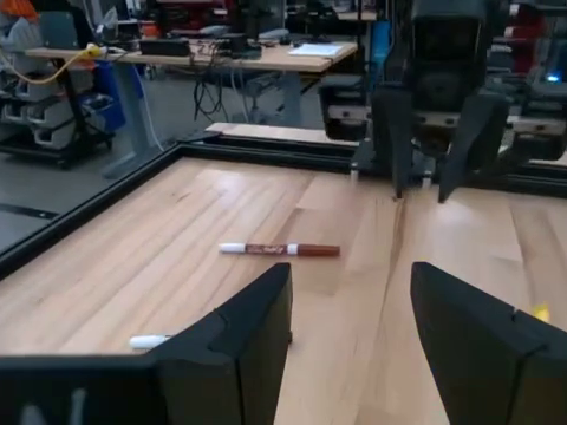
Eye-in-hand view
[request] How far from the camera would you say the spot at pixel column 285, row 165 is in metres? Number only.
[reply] 0.63
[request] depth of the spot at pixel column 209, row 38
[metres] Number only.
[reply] 2.15
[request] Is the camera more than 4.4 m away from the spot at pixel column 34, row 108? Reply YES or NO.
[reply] NO
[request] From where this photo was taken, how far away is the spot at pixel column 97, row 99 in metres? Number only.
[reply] 3.10
